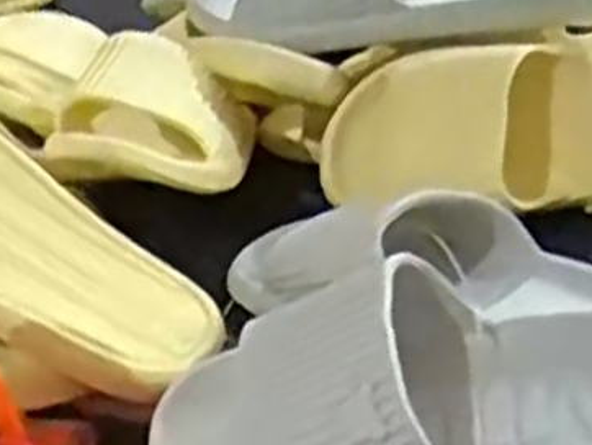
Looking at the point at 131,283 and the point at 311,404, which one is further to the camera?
the point at 131,283

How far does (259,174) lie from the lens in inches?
32.28

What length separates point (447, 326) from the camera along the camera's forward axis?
50.7 centimetres

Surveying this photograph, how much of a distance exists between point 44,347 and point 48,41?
0.29 metres

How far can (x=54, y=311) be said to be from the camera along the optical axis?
582 millimetres

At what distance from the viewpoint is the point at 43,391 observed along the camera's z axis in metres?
0.59

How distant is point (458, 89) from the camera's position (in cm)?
69.5

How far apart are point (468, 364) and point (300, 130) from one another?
0.36 meters

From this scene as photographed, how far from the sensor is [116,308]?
0.59 meters

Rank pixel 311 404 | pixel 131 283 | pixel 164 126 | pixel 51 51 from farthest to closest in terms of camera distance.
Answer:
pixel 51 51
pixel 164 126
pixel 131 283
pixel 311 404

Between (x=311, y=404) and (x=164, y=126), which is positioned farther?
(x=164, y=126)

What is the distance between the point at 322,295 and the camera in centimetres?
50.8

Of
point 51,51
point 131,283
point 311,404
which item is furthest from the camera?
point 51,51

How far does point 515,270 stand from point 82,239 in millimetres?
227

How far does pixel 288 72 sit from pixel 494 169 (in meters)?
0.14

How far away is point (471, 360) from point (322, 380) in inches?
2.91

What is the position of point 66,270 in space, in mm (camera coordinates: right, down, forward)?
(-116, 25, 602)

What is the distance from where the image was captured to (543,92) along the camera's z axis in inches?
26.56

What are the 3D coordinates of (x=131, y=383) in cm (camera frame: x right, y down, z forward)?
(-7.9, 7.8, 57.0)

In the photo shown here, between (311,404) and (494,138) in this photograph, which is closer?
(311,404)

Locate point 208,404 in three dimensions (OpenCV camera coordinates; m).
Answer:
(-0.038, 0.080, 0.516)

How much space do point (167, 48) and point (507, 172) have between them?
223 millimetres

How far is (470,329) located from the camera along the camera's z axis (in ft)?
1.68
